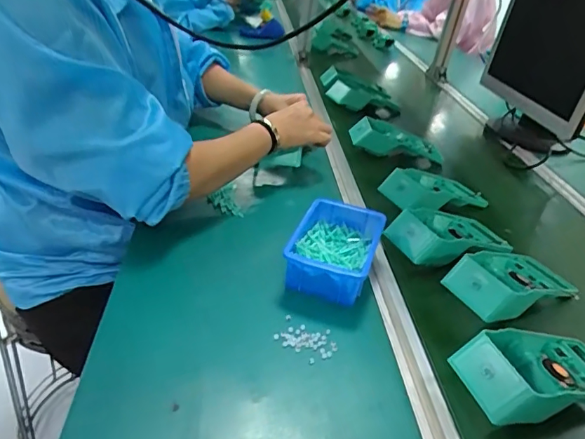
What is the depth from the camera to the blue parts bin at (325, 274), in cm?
59.6
